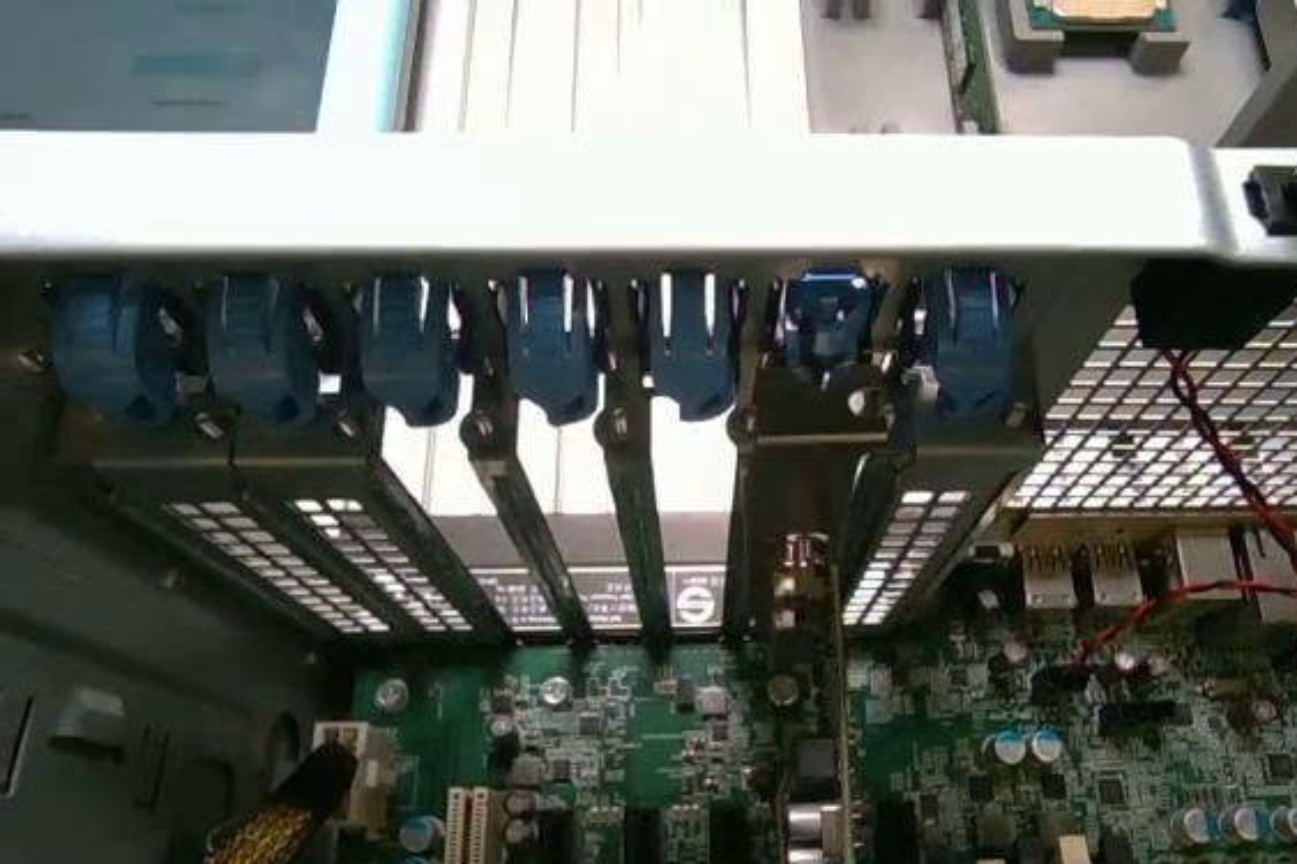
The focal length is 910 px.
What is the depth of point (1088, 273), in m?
0.129
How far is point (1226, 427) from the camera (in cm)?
18.0
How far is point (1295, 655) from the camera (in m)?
0.236
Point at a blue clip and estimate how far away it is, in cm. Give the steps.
Position in the image: (116, 351)
Edges: (117, 277), (117, 420)
Apparent size = 420 - 277 = 143 px
Real size: about 2.0 cm
Depth = focal length * real size / apparent size = 910 * 2.0 / 143 = 12.7 cm
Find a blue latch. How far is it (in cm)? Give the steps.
Position in the image: (687, 328)
Edges: (691, 273), (691, 420)
Apparent size = 420 - 273 = 147 px
Real size: about 2.1 cm
Depth = focal length * real size / apparent size = 910 * 2.1 / 147 = 13.0 cm
